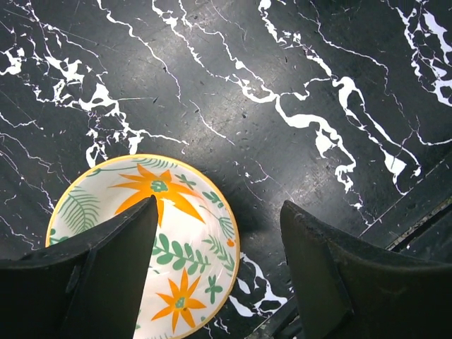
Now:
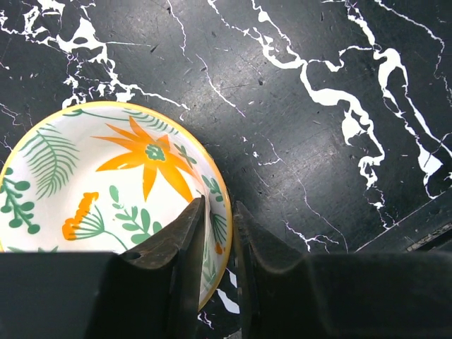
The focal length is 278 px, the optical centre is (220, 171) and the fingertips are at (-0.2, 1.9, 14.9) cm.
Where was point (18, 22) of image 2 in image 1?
[49, 93]
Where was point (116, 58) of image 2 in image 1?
[127, 111]
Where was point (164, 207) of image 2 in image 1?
[177, 227]
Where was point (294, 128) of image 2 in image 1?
[276, 149]
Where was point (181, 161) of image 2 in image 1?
[182, 187]
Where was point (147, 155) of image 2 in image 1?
[152, 189]
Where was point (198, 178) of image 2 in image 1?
[199, 195]
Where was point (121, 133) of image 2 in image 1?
[130, 178]
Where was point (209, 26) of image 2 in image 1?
[197, 77]
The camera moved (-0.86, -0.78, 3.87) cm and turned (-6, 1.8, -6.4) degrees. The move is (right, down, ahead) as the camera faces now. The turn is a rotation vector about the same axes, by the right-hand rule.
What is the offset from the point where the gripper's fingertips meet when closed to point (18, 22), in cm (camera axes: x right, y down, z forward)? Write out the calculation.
Match in image 1: (49, 93)
Lens distortion: small
Corrected for the turn = (49, 93) rotated by (6, -1.8, 6.4) degrees = (42, 38)
Disparity in x = 42 - 18 = 24 px
Pixels from centre = 42 - 220 = -178 px
Depth = (focal length × move right - pixels from centre × move ahead) / disparity = (278 × (-0.86) - (-178) × 3.87) / 24 = (-239.08 - (-688.86)) / 24 = 449.78 / 24 = 18.7 cm
Right of the camera ≈ -13.8 cm
Down from the camera ≈ -10.1 cm
Offset = (right, down, depth) - fingertips = (-13.8, -10.1, 18.7) - (-0.2, 1.9, 14.9) = (-13.6, -12.0, 3.8) cm
Would the fingertips close on that exact spot? no
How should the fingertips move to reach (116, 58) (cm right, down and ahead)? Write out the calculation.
Match in image 1: (127, 111)
Lens distortion: small
Corrected for the turn = (127, 111) rotated by (6, -1.8, 6.4) degrees = (123, 68)
Disparity in y = 68 - 58 = 10 px
Pixels from centre = 68 - 171 = -103 px
Depth = (focal length × move down - pixels from centre × move ahead) / disparity = (278 × (-0.78) - (-103) × 3.87) / 10 = (-216.84 - (-398.61)) / 10 = 181.77 / 10 = 18.2 cm
Right of the camera = (x - centre x) × depth / focal length = (116 - 220) × 18.2 / 278 = -6.8 cm
Down from the camera = (y - centre y) × depth / focal length = (58 - 171) × 18.2 / 278 = -7.4 cm
Offset = (right, down, depth) - fingertips = (-6.8, -7.4, 18.2) - (-0.2, 1.9, 14.9) = (-6.6, -9.3, 3.3) cm
Would the fingertips close on that exact spot? no
